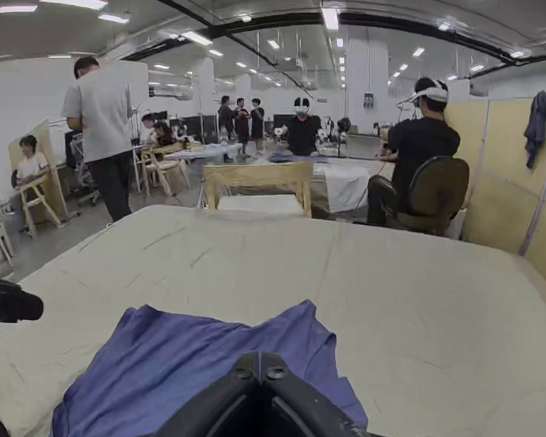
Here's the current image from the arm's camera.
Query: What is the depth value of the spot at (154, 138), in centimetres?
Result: about 350.2 centimetres
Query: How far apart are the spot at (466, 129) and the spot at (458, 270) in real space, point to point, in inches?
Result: about 86.4 inches
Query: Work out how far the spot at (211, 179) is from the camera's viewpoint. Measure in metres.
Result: about 1.097 metres
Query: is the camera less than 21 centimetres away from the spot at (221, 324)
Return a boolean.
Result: false
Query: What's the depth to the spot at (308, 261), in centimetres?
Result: about 73.1 centimetres
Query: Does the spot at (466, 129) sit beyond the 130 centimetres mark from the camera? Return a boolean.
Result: true
